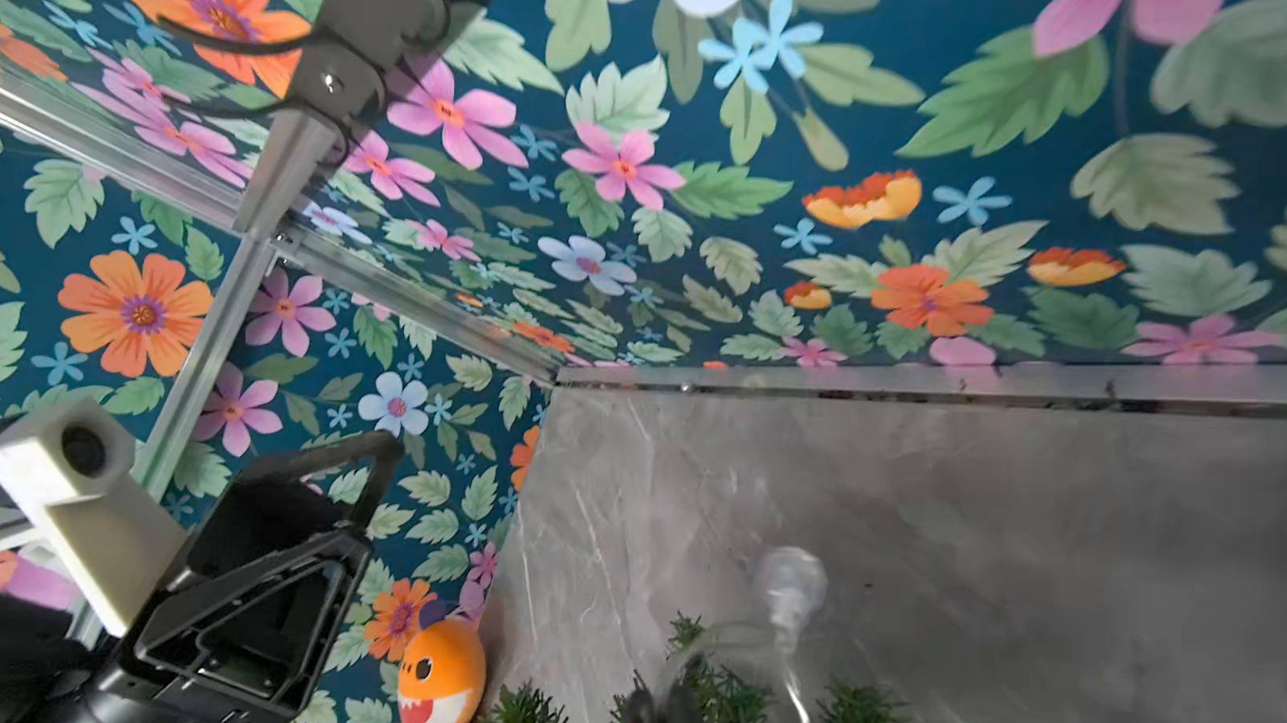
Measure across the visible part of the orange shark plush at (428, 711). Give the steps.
Real size ≈ 8.3 cm
Edges: (399, 711), (474, 711)
Size in pixels = 474 - 399 = 75 px
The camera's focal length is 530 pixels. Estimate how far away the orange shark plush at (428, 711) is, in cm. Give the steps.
Distance from the camera = focal length · real size / size in pixels = 530 · 8.3 / 75 = 58.7 cm
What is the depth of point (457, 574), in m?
0.792
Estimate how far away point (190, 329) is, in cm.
57.5
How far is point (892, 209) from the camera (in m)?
0.272
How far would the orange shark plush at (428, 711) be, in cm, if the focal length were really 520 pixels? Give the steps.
Distance from the camera = focal length · real size / size in pixels = 520 · 8.3 / 75 = 57.5 cm
